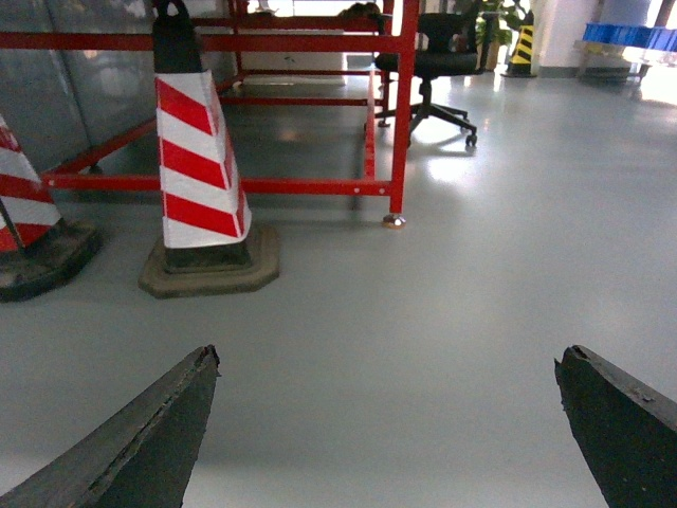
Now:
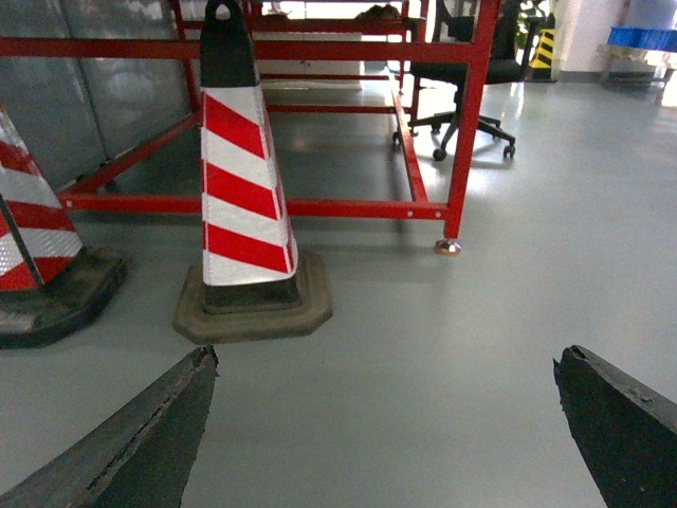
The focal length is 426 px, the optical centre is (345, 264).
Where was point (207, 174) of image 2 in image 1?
[163, 149]
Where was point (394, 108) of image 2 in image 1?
[366, 100]
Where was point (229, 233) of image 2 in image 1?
[184, 201]
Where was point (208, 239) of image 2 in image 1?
[167, 207]
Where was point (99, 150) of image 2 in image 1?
[84, 137]
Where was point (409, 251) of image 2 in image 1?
[360, 225]
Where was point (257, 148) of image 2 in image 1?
[205, 126]
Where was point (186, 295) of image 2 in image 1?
[152, 260]
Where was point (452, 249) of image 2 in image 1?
[397, 223]
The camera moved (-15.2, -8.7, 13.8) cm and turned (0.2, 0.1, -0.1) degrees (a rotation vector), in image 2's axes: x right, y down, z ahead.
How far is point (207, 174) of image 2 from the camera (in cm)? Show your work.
In image 1: (163, 149)
Lens distortion: small
Corrected for the turn = (163, 149) rotated by (-0.2, -0.1, 0.1) degrees = (162, 150)
Parallax in x = 162 − 207 = -45 px
Pixels from centre = 162 − 345 = -183 px
Depth = (focal length × move right − pixels from centre × move ahead) / parallax = (426 × (-15.2) − (-183) × 13.8) / (-45) = (-6475.2 − (-2525.4)) / (-45) = -3949.8 / (-45) = 87.8 cm
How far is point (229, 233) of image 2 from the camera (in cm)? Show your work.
In image 1: (184, 201)
Lens distortion: small
Corrected for the turn = (184, 201) rotated by (-0.2, -0.1, 0.1) degrees = (183, 202)
Parallax in x = 183 − 229 = -46 px
Pixels from centre = 183 − 345 = -162 px
Depth = (focal length × move right − pixels from centre × move ahead) / parallax = (426 × (-15.2) − (-162) × 13.8) / (-46) = (-6475.2 − (-2235.6)) / (-46) = -4239.6 / (-46) = 92.2 cm
